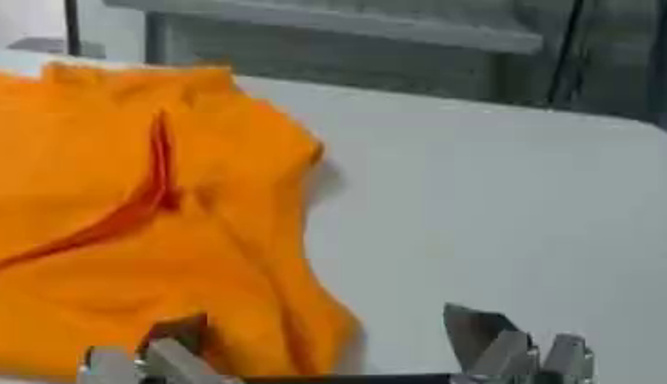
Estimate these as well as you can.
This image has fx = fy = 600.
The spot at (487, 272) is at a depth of 12 in.
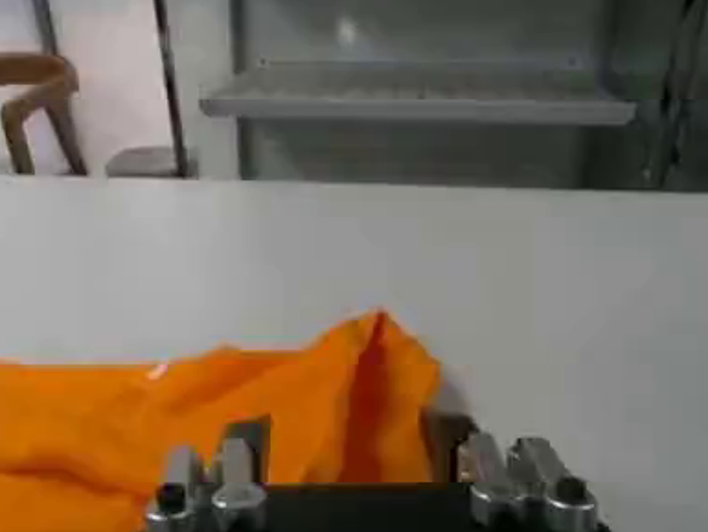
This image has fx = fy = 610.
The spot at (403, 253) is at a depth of 19 in.
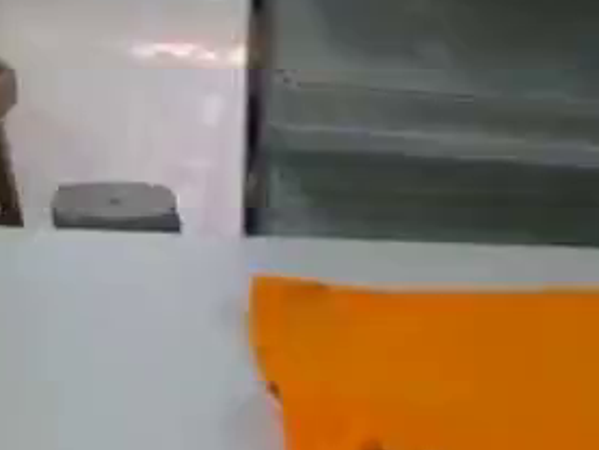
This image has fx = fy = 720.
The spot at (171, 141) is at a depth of 69 in.
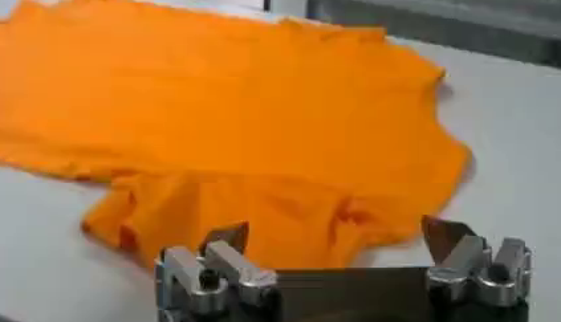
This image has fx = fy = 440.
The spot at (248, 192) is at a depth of 12 in.
